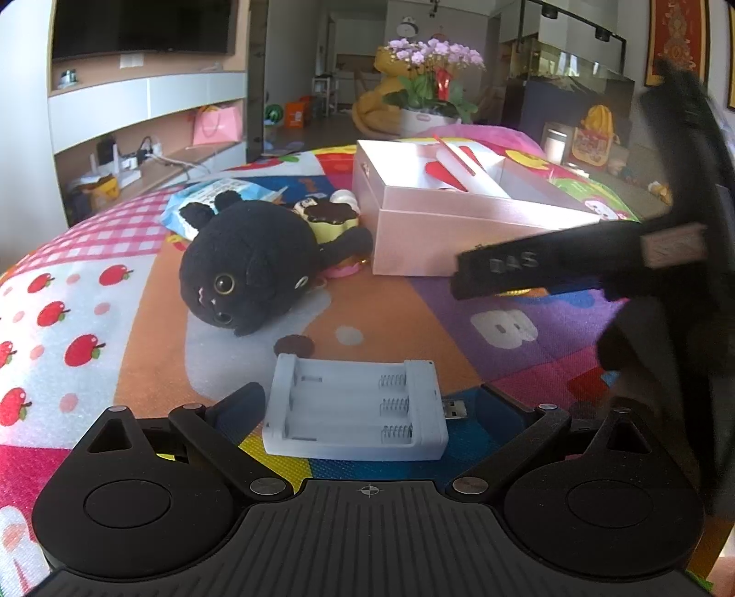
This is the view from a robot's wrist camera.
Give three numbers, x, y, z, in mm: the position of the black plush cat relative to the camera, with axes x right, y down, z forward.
(-57, -20, 156)
